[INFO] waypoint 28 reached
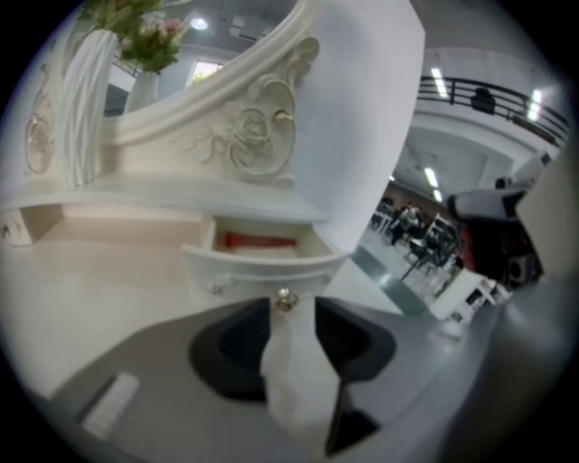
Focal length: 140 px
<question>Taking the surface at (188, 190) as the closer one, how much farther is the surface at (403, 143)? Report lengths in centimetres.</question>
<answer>Around 27.0 centimeters.</answer>
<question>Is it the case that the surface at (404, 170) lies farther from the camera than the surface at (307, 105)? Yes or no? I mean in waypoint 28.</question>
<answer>Yes.</answer>
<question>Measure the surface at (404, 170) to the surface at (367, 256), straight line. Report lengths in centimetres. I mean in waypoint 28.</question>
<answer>Around 333.0 centimeters.</answer>
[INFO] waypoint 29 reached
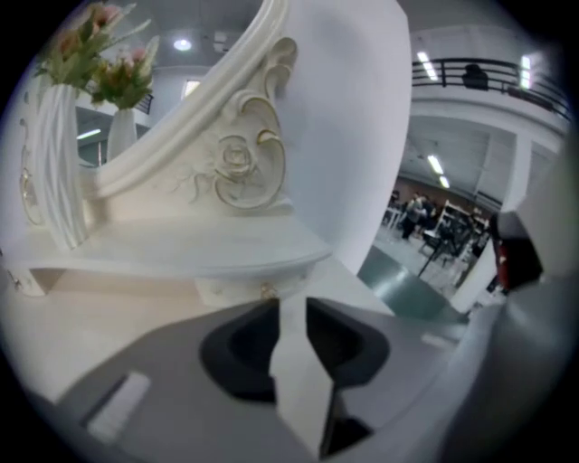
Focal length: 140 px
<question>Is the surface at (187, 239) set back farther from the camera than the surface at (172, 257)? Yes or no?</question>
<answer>Yes.</answer>
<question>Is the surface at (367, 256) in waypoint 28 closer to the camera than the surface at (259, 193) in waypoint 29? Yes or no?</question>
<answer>No.</answer>
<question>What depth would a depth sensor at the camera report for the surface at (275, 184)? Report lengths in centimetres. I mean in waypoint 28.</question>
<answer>Around 27.1 centimeters.</answer>
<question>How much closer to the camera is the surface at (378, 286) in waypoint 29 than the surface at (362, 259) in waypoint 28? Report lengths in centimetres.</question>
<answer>70.7 centimeters.</answer>
